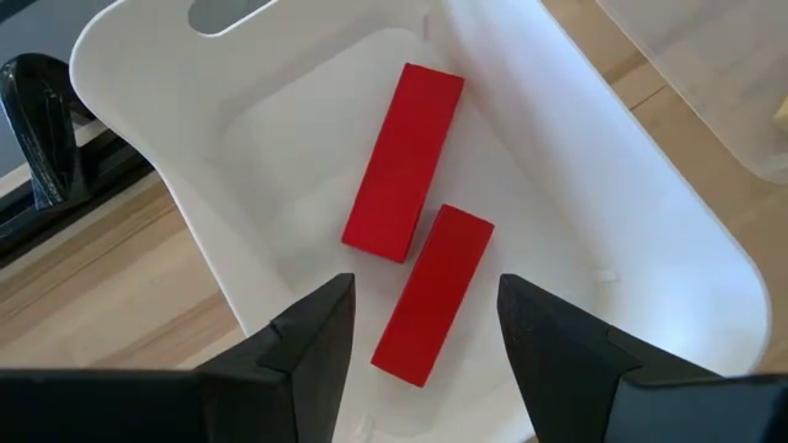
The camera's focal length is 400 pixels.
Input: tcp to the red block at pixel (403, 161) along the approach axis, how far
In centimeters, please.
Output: around 8.5 cm
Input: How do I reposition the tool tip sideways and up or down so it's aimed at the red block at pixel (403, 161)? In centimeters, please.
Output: left: 0.8 cm and up: 2.0 cm
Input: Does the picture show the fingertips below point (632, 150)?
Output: yes
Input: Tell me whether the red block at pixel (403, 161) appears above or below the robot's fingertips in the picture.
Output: above
